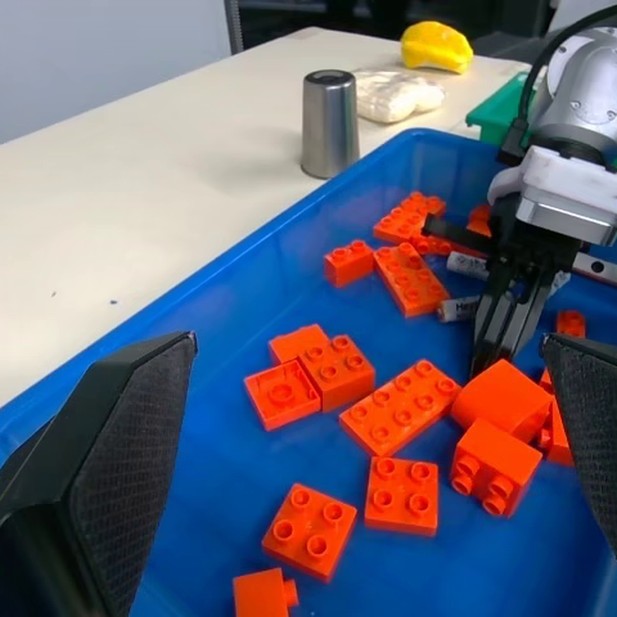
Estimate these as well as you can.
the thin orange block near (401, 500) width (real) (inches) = 1.2
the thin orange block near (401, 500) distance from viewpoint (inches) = 8.5
